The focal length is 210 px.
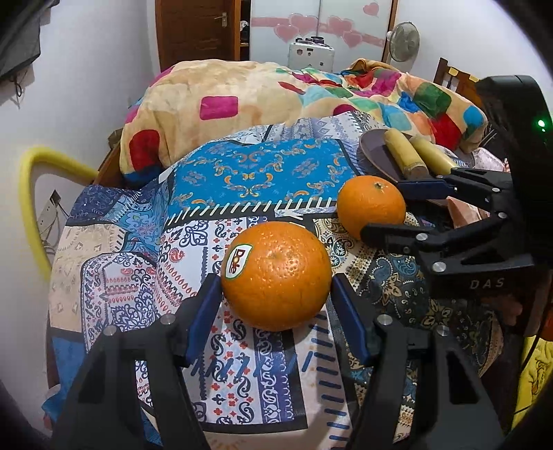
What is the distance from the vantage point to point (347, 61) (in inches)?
60.90

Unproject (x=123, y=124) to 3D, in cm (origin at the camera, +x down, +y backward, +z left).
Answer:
(-82.6, -128.1, 128.1)

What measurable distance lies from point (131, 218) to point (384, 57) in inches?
91.68

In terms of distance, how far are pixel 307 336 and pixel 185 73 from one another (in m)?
0.697

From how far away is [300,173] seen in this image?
0.235m

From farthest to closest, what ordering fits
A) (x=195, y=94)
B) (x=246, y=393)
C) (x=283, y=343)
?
(x=195, y=94) → (x=283, y=343) → (x=246, y=393)

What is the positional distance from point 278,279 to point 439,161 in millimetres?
291

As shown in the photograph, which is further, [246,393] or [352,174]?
[352,174]

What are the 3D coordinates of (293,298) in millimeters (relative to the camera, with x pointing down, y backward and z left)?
(33, -90, -7)

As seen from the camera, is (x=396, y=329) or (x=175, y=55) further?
(x=175, y=55)

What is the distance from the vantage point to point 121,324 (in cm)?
17.2

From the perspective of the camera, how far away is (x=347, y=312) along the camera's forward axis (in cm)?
8.7

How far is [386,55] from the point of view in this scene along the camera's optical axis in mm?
1290

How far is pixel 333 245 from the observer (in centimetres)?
17.4

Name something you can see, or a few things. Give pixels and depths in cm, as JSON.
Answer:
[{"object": "sticker orange", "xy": [275, 275], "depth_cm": 9.3}]

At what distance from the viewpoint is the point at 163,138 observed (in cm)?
44.7

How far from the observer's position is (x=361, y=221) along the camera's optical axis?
155 millimetres

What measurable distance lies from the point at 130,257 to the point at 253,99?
1.415 ft
